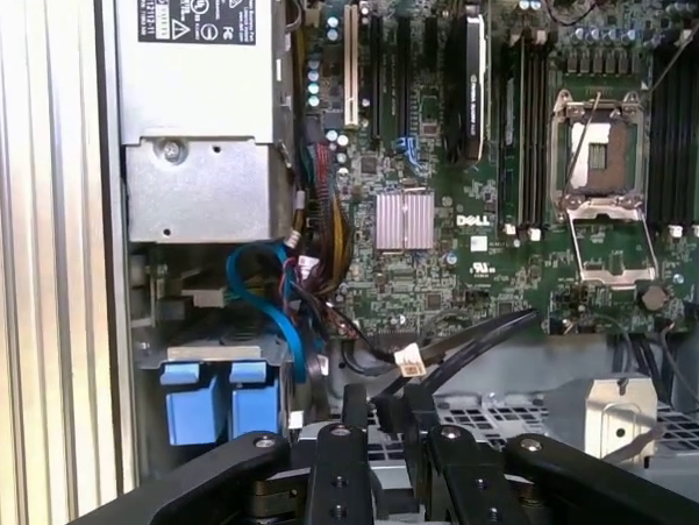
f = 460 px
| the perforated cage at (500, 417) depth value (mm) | 359 |
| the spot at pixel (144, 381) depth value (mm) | 227 |
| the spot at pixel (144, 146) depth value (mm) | 199 |
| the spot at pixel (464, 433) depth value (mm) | 119 |
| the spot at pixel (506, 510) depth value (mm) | 82 |
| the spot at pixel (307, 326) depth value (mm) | 274 |
